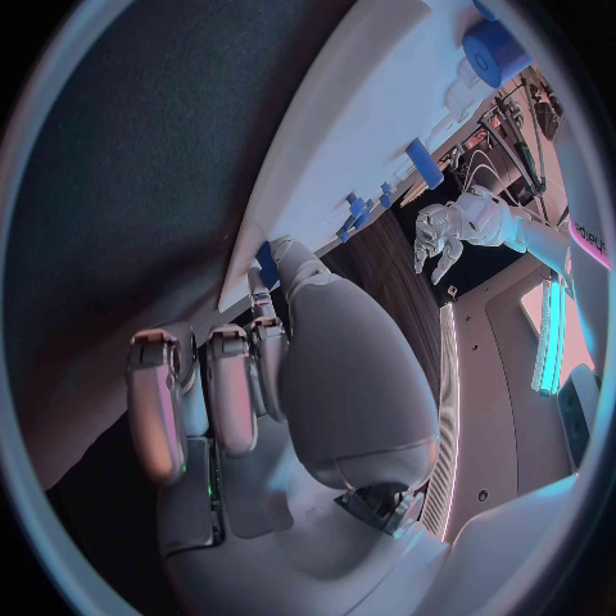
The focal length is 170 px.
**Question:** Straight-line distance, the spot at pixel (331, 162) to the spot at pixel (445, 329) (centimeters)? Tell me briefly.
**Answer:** About 301.9 centimeters, straight-line.

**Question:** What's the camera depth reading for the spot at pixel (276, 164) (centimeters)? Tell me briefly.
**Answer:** Estimated at 6.4 centimeters.

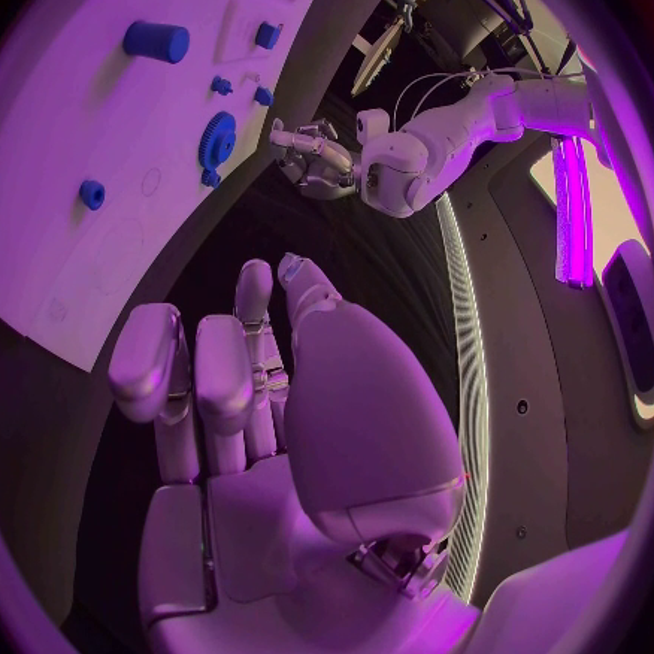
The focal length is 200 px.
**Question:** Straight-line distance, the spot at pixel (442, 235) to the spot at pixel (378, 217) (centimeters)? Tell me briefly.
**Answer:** About 149.4 centimeters, straight-line.

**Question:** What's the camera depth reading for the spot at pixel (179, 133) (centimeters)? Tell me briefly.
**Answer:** Estimated at 12.2 centimeters.

